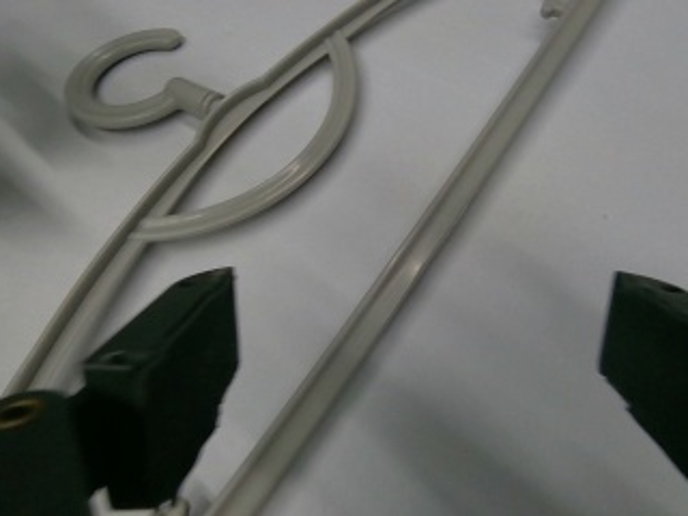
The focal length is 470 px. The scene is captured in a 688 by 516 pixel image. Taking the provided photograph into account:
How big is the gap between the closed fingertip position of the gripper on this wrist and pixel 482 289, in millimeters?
47

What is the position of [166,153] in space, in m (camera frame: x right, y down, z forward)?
(-0.072, -0.043, 0.195)

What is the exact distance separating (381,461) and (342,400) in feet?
0.066

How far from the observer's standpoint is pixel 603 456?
0.120m

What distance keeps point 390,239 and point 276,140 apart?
0.066 m

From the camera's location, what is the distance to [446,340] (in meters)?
0.142

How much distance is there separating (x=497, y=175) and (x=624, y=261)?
5.2 centimetres

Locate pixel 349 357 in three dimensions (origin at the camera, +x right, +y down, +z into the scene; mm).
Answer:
(2, 31, 144)

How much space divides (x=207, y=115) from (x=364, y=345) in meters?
0.118

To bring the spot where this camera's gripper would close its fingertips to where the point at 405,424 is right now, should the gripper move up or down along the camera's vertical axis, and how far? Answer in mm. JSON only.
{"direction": "down", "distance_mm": 41}

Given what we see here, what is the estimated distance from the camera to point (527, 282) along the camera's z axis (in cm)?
14.7

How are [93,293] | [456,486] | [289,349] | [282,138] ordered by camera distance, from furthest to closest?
[282,138] → [93,293] → [289,349] → [456,486]

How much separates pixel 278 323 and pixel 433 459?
62mm

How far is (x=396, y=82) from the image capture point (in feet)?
0.642

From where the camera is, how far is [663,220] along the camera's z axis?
150mm

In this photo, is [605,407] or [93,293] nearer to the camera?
[605,407]

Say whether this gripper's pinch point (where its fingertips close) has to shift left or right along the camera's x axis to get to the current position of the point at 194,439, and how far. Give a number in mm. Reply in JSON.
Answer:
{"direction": "left", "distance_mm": 40}

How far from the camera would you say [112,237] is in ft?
0.581

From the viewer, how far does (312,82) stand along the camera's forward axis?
203mm

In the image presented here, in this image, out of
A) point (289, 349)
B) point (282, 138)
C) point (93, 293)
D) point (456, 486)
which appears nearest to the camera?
point (456, 486)

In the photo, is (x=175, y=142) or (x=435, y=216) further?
(x=175, y=142)

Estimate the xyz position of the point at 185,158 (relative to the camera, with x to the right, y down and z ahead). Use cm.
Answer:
(-6.3, -4.0, 19.0)

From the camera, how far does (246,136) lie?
0.193 m

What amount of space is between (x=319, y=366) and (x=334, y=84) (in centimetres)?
12.0

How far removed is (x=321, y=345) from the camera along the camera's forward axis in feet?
0.483

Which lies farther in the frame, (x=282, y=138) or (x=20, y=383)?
(x=282, y=138)

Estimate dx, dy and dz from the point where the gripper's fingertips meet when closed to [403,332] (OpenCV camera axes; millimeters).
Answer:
(3, 17, 34)
